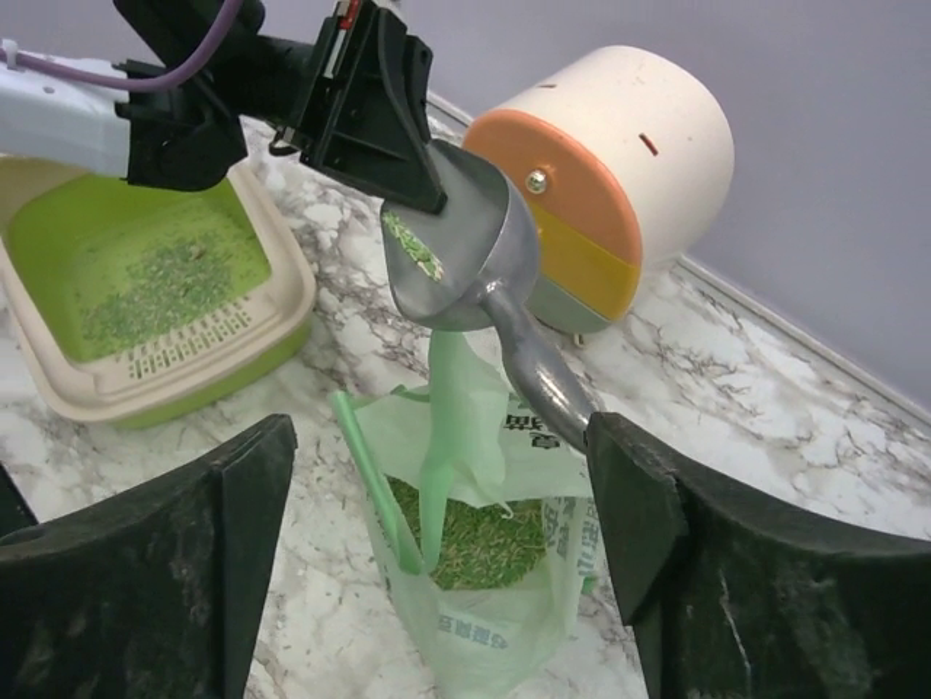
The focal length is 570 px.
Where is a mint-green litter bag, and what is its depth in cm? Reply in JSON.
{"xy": [457, 436], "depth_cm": 35.6}
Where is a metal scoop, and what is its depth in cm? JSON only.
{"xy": [483, 243], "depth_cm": 25.4}
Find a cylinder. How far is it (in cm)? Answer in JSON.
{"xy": [616, 146], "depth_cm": 47.6}
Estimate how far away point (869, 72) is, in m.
0.484
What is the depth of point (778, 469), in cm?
58.7
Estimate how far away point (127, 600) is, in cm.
7.4
